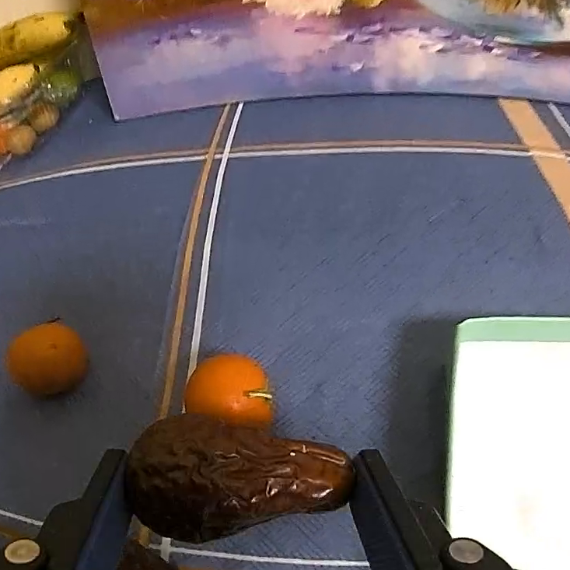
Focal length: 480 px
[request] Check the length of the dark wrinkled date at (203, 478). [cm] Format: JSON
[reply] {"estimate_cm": 4.9}
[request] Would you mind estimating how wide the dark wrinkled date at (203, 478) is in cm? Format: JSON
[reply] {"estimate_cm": 2.6}
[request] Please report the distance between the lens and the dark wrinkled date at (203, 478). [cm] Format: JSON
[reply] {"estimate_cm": 10.1}
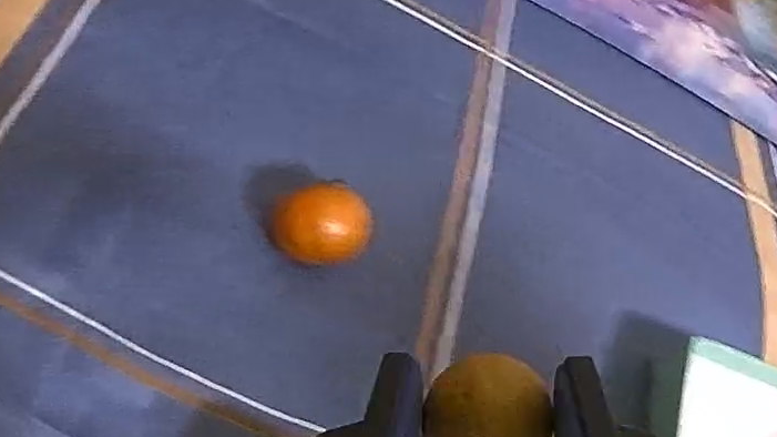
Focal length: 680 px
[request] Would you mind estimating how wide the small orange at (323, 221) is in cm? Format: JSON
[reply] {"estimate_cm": 3.8}
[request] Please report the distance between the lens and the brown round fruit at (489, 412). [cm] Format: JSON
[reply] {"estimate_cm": 11.1}
